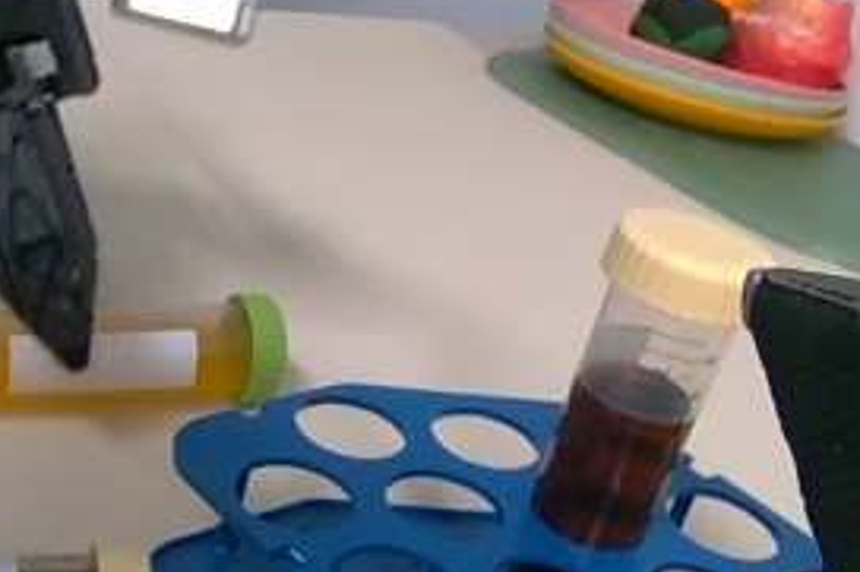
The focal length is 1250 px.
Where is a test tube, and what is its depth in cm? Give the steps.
Position in the image: (668, 317)
Endpoints: (563, 532), (705, 218)
Size in pixels = √((705 − 563)² + (532 − 218)²) = 345 px
True size ≈ 7.6 cm
Distance from the camera = focal length × true size ÷ size in pixels = 1250 × 7.6 ÷ 345 = 27.5 cm
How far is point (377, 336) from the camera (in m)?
0.453
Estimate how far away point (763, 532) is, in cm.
34.4
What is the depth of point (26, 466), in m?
0.339
